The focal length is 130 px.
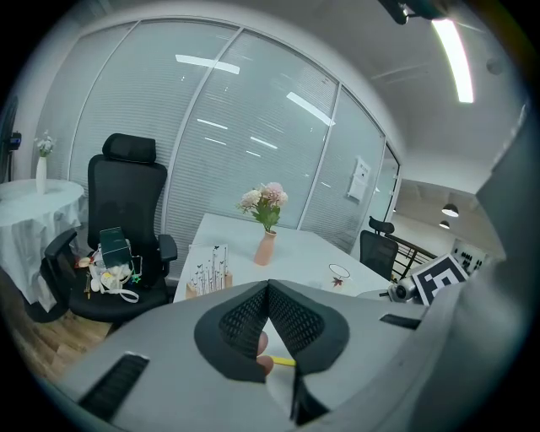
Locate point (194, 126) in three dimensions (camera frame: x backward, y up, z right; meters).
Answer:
(-0.673, 0.605, -0.511)

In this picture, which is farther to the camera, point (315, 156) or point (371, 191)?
point (371, 191)

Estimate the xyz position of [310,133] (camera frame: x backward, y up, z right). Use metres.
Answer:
(-0.968, 0.719, 0.350)

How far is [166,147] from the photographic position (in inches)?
25.43

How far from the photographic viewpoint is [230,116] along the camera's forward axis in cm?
73.3

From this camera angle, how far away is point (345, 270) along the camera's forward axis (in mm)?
393

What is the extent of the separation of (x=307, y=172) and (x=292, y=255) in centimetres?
76.5

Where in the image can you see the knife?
(283,362)

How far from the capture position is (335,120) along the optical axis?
1006mm

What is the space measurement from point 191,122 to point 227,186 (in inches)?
20.18

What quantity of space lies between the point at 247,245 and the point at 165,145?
33.49 inches

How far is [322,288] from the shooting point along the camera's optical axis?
39.2 centimetres

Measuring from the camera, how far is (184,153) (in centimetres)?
70.5

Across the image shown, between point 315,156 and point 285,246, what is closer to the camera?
point 285,246

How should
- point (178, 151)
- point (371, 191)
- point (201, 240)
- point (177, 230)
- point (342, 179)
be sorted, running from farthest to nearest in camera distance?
1. point (371, 191)
2. point (342, 179)
3. point (177, 230)
4. point (178, 151)
5. point (201, 240)

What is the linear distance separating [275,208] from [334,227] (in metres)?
1.228

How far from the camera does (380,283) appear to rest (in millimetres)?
514

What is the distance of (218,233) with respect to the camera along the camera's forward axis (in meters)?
0.608
